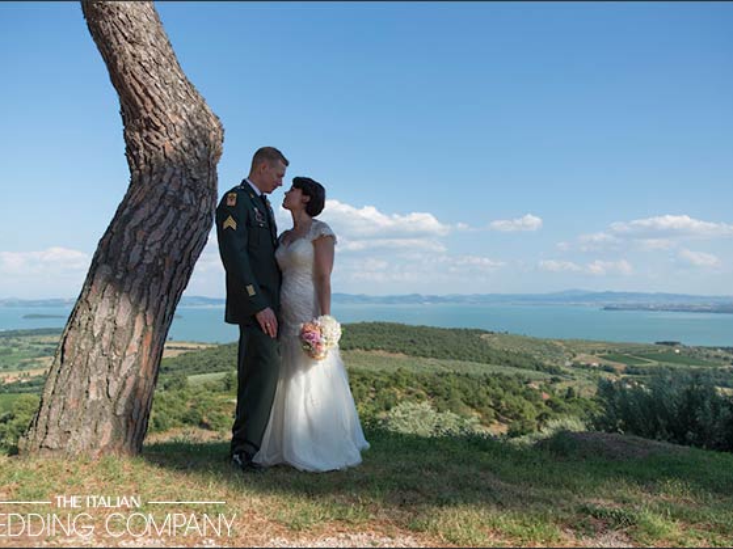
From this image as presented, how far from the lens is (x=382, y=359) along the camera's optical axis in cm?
2030

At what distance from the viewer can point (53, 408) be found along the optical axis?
14.8 ft

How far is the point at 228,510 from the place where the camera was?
3.60 m

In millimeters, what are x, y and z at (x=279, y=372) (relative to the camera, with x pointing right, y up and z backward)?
(-810, -920, -5192)

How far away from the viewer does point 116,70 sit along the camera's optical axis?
200 inches

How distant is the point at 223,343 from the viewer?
88.1ft

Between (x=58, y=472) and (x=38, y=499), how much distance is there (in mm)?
580

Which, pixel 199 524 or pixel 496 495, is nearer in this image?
pixel 199 524

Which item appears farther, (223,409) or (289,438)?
(223,409)

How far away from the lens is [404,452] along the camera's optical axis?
5765mm

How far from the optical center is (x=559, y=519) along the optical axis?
12.1ft

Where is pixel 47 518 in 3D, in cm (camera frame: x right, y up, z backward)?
(-187, -143, -326)

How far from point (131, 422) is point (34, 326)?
22675 millimetres

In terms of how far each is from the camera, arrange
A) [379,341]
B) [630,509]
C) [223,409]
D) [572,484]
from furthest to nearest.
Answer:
[379,341] → [223,409] → [572,484] → [630,509]

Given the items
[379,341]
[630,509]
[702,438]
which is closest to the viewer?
[630,509]

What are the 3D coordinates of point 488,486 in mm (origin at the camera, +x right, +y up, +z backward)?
(983, -1715, -4479)

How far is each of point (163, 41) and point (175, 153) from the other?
1128 mm

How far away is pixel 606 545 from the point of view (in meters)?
3.34

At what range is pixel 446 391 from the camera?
564 inches

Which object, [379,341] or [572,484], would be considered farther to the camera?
[379,341]

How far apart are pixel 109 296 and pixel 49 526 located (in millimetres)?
2017

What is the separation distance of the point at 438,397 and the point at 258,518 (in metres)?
10.8

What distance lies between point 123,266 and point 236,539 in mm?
2612
